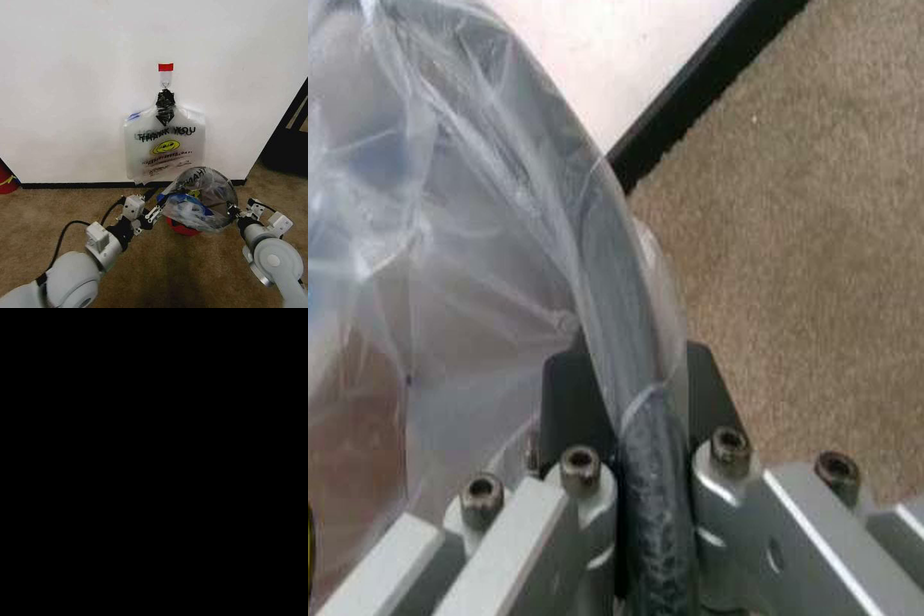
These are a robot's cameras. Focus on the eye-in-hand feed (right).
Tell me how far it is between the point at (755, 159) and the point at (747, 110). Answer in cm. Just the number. 4.2
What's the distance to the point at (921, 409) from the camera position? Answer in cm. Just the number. 34.8
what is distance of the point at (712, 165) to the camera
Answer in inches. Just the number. 19.0
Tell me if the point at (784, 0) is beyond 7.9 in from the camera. yep
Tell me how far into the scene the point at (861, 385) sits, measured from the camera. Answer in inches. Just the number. 14.5
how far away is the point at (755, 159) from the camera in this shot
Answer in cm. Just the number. 46.3
